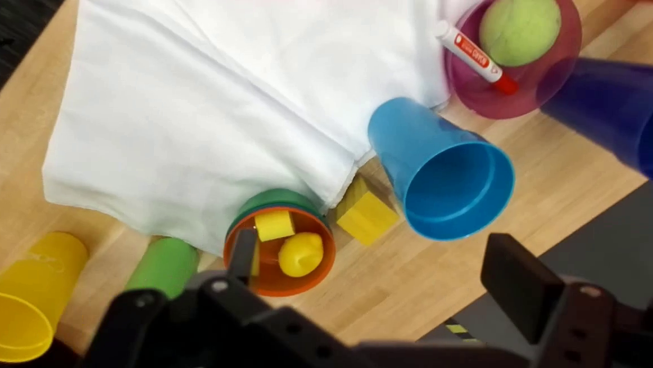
### Determine the physical width of the yellow block.
A) 145 mm
B) 38 mm
C) 93 mm
D) 60 mm
D

### Verify: width of the lemon > 80 mm?
A) Yes
B) No
B

### How do the orange bowl @ [272, 284] and the red-capped marker compare, which is closer to the camera?
A) the orange bowl
B) the red-capped marker
B

### Looking at this photo, what's the depth of the green ball?
A) 662 mm
B) 348 mm
C) 182 mm
D) 1262 mm
B

